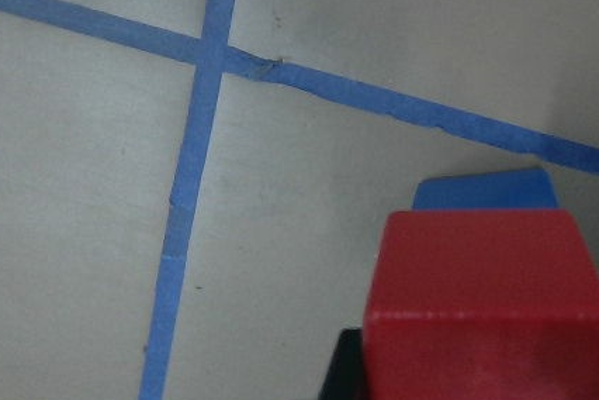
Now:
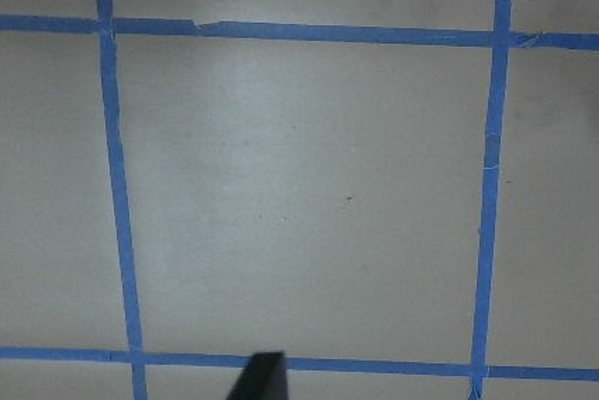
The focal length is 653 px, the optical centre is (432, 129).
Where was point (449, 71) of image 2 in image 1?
[121, 87]
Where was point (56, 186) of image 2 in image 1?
out of view
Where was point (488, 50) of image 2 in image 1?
[189, 67]
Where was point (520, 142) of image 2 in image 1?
[225, 231]
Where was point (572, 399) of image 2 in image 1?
out of view
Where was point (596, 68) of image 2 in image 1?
[363, 141]
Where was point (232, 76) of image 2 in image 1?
out of view
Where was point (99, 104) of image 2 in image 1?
out of view
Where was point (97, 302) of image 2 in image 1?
out of view
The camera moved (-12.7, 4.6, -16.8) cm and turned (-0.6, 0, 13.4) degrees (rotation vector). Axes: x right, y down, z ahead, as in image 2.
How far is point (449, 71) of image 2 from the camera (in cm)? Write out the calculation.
In image 1: (121, 87)
Lens distortion: small
Without the rotation = (121, 87) rotated by (0.6, 0, -13.4) degrees = (119, 153)
Parallax in x = 119 - 449 = -330 px
Pixels from centre = 119 - 432 = -313 px
Depth = (focal length * move right - pixels from centre * move ahead) / parallax = (653 * (-12.7) - (-313) * (-16.8)) / (-330) = (-8293.1 - 5258.4) / (-330) = -13551.5 / (-330) = 41.1 cm
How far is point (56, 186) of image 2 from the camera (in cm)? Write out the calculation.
In image 1: out of view, so can't triangulate
Depth: about 43.3 cm
